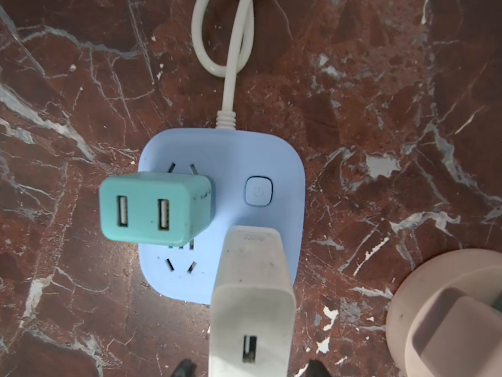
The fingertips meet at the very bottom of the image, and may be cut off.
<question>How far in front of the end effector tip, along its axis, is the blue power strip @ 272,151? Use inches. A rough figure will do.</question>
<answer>3in in the pointing direction.</answer>
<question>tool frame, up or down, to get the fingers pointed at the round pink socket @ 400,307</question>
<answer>In the gripper's own frame, pointing straight at the round pink socket @ 400,307 requires the gripper to move down.</answer>
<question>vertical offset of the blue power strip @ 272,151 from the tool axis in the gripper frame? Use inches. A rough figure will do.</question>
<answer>The up/down move of the end effector in its own frame that lines it up with the blue power strip @ 272,151 is 2in up.</answer>
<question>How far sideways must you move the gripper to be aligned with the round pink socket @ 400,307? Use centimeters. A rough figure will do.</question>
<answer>Roughly 10cm right for the round pink socket @ 400,307.</answer>
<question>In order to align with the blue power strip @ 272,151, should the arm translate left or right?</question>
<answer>Right, I think.</answer>
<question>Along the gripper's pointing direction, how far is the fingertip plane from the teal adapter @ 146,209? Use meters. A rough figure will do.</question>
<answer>Still 0.04m.</answer>
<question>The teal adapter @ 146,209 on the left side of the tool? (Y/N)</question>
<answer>Y</answer>
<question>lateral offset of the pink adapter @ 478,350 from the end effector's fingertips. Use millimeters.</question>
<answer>Roughly 103mm right for the pink adapter @ 478,350.</answer>
